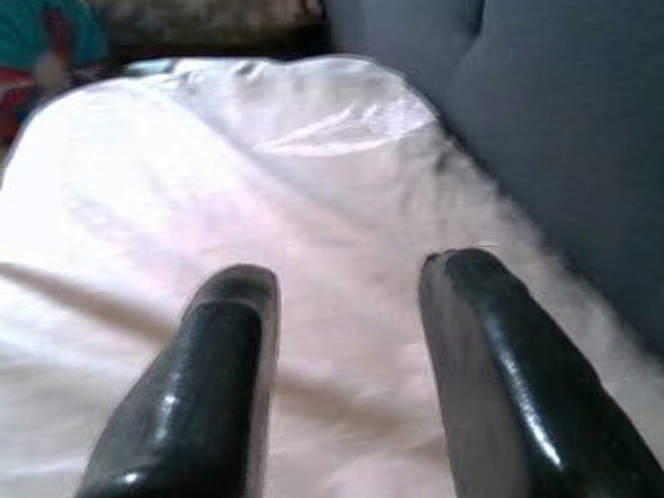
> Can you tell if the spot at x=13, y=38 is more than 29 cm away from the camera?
yep
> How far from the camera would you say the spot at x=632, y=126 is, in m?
0.293 m
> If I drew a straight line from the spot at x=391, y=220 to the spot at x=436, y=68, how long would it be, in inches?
9.0 in
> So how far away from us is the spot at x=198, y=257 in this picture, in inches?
11.6 in
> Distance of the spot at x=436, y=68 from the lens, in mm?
502 mm
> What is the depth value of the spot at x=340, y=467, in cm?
20.0 cm
